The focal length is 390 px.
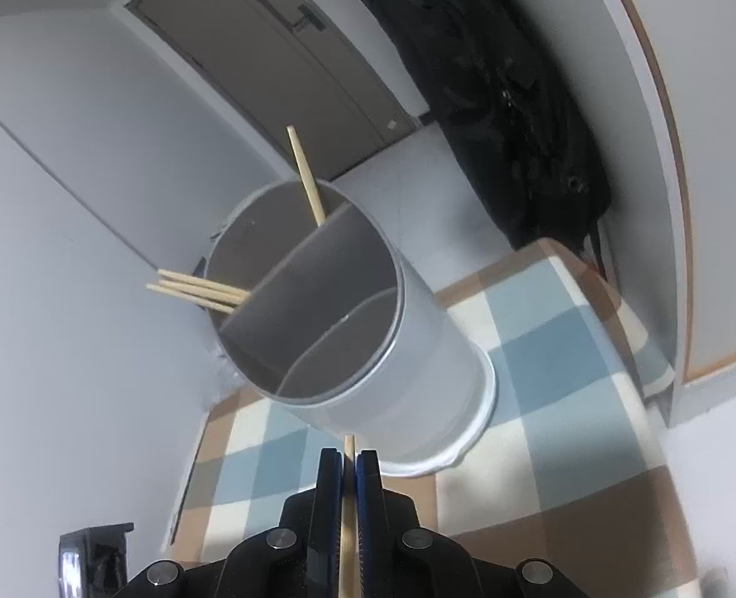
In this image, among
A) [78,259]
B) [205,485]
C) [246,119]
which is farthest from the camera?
[246,119]

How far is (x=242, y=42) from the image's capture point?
1.953 metres

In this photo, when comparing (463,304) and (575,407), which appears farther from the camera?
(463,304)

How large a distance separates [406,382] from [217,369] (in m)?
1.342

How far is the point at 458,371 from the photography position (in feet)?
0.689

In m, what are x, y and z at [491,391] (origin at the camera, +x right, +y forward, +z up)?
(0.079, 0.231, -0.056)

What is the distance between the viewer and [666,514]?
0.122 metres

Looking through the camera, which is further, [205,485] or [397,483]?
[205,485]

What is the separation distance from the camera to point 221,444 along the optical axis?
1.317 ft

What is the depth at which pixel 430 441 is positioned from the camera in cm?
21.1

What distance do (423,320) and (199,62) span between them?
2.670 meters

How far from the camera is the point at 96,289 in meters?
1.057

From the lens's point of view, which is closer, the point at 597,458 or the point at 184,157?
the point at 597,458

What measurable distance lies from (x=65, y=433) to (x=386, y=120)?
235.7 centimetres

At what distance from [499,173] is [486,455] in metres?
0.321

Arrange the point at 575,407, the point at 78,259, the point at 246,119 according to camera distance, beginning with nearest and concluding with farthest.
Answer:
1. the point at 575,407
2. the point at 78,259
3. the point at 246,119

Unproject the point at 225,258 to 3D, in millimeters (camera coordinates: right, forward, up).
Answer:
(-90, 235, 28)

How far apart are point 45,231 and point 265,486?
123.8cm

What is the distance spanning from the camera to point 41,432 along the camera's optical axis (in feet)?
2.350

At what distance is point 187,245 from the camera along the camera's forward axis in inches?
60.02

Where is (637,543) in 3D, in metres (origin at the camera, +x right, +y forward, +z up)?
(0.132, 0.122, -0.108)

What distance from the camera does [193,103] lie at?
2.010 metres

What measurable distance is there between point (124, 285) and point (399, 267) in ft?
4.286
